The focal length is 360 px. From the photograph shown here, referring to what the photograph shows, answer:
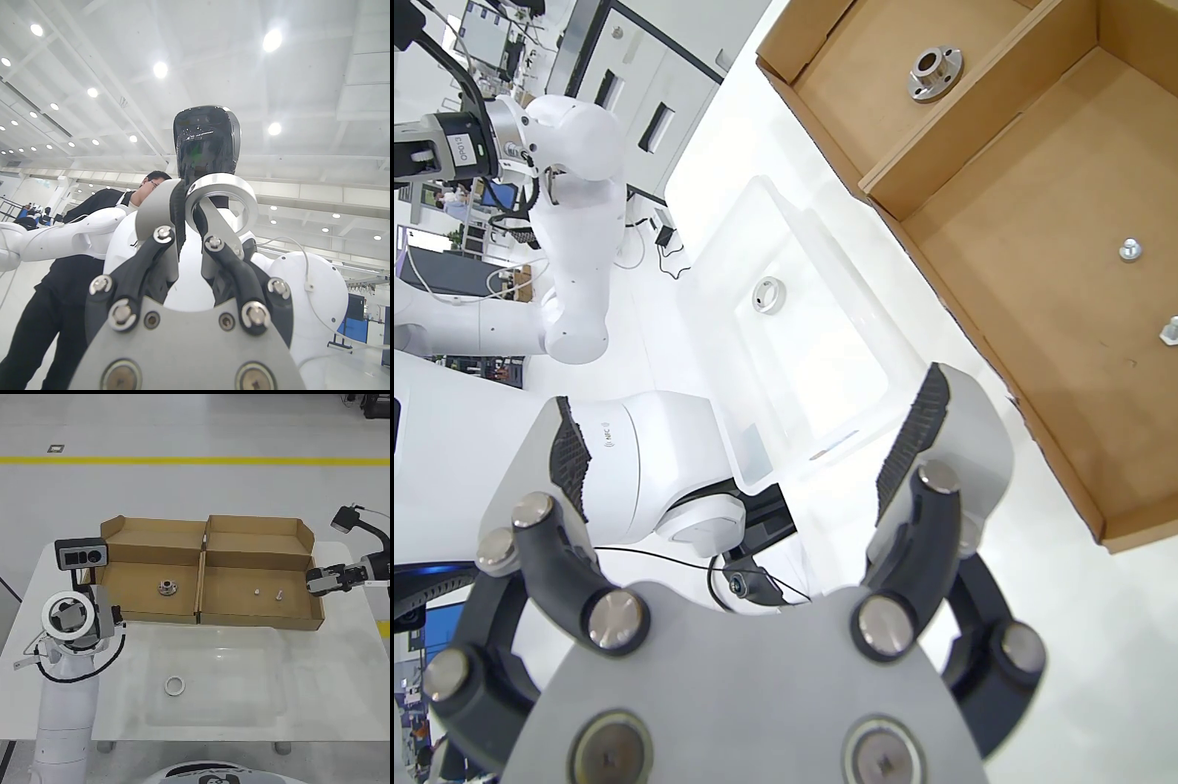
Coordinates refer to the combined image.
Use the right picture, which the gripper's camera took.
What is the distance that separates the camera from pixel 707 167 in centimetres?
61.1

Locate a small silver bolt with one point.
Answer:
(1172, 331)

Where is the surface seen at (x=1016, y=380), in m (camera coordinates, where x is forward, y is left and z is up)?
(0.292, -0.183, 0.009)

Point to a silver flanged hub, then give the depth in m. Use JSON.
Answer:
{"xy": [935, 76], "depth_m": 0.331}

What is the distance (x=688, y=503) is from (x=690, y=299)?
30.0 cm

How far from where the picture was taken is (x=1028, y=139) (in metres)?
0.291

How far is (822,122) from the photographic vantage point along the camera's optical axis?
1.454 feet

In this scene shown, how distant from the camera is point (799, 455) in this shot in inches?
15.98

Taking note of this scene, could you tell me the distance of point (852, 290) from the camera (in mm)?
402

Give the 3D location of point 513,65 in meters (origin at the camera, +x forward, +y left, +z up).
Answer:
(3.551, 3.214, 3.879)

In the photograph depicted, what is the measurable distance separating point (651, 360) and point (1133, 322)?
219.3 centimetres

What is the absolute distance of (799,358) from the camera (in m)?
0.450

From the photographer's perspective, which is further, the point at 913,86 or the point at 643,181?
the point at 643,181

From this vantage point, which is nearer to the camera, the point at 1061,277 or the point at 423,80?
the point at 1061,277

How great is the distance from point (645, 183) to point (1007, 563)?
1165 mm

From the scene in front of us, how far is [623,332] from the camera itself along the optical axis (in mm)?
2457

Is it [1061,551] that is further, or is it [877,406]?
[877,406]

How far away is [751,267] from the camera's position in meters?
0.490

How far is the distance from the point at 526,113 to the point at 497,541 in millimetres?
412
